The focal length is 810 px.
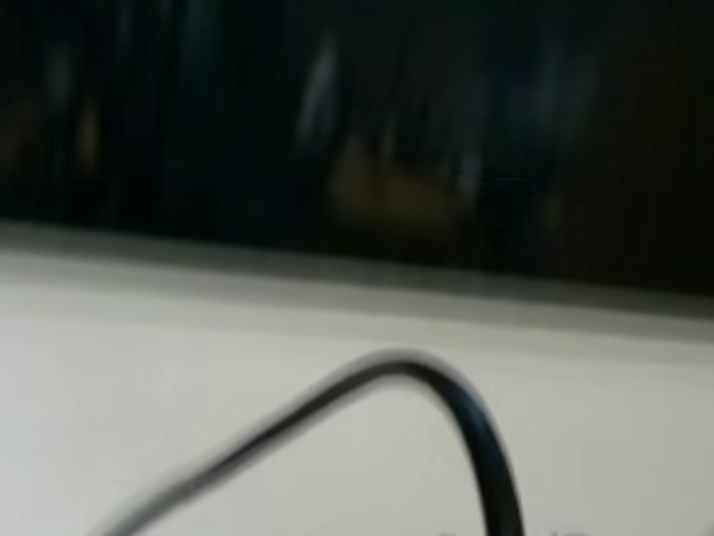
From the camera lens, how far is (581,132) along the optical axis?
0.70 m

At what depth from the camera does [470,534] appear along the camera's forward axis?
0.69m

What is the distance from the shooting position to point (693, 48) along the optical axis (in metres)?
0.71

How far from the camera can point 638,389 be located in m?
0.70

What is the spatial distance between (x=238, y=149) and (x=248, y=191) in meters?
0.03

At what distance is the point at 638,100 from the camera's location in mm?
706

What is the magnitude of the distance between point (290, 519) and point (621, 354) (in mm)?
311

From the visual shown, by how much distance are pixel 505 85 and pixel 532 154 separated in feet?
0.21

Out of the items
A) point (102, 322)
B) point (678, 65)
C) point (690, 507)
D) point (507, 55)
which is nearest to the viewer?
point (102, 322)

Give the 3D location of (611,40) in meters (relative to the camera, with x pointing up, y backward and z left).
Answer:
(0.199, -0.680, -0.222)

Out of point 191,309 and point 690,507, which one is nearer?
point 191,309

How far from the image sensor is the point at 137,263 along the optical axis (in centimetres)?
56.3

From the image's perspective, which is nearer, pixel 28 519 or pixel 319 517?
pixel 28 519

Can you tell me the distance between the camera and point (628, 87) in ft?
2.29

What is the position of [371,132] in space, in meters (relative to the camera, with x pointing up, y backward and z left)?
(0.105, -0.641, -0.014)

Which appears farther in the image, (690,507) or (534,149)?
(690,507)

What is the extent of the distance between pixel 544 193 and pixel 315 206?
20.7cm

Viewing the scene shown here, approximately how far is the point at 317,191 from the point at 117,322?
17.9 centimetres

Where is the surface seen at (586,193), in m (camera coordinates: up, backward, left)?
(0.068, -0.715, -0.211)

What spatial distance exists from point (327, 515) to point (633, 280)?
36.6 cm

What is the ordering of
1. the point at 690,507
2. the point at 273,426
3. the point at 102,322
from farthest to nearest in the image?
the point at 690,507 > the point at 273,426 > the point at 102,322

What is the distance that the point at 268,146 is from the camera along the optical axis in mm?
620

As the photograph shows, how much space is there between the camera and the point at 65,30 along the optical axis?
56.4cm
